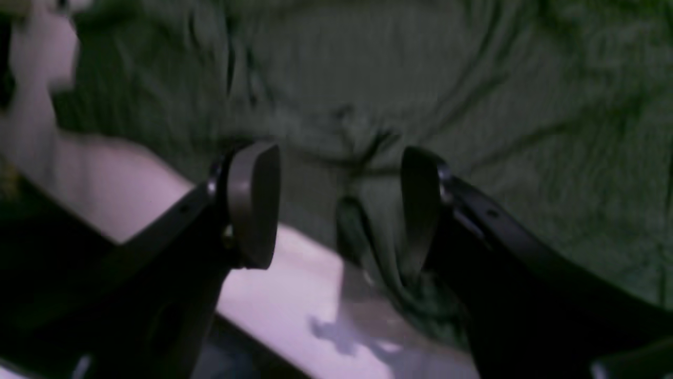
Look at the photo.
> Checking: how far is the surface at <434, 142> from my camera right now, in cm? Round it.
19
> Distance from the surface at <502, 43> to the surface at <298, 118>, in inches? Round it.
6
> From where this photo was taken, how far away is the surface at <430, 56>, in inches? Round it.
8
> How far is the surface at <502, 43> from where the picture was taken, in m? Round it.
0.17
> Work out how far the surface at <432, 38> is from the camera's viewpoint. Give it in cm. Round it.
19
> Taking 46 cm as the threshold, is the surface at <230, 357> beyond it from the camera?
no
